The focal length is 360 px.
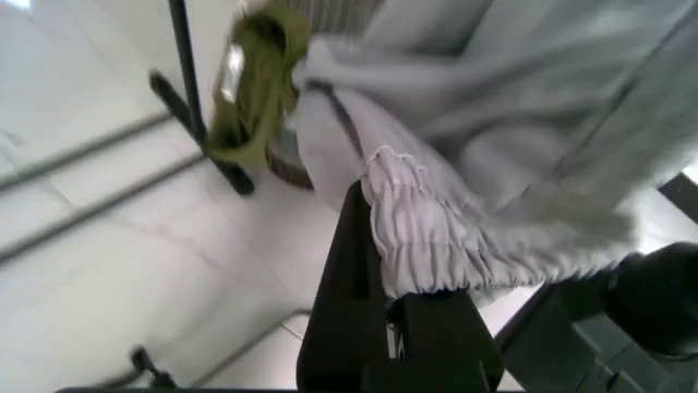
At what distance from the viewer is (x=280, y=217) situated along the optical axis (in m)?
0.827

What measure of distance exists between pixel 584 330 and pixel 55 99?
1.095 m

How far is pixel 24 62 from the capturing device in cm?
84.0

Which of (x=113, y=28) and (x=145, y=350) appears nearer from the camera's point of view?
(x=145, y=350)

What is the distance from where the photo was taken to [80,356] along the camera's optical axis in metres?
0.614

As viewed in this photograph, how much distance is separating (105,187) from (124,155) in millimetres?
86

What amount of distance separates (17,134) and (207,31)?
21.41 inches

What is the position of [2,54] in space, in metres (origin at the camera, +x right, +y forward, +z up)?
(-0.829, 0.836, 0.343)

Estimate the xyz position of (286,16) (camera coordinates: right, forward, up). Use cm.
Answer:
(-6.9, 38.8, 19.9)

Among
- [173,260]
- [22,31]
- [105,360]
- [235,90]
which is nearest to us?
[235,90]

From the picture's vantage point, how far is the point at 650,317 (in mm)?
325

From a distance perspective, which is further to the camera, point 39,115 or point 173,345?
point 39,115

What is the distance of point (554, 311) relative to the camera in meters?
0.356

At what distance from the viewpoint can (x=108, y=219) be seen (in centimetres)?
72.5

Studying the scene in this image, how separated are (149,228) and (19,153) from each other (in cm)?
32.6

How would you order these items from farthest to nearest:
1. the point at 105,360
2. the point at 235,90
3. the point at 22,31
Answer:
the point at 22,31, the point at 105,360, the point at 235,90

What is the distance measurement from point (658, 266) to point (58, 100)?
112.6 cm

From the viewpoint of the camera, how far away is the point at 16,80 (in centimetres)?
81.5

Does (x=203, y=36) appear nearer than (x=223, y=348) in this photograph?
No

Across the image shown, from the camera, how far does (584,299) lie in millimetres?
358

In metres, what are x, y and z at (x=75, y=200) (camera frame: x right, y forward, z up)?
(-0.570, 0.727, -0.007)

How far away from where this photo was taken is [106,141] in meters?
0.799

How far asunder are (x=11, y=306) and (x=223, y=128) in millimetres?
538
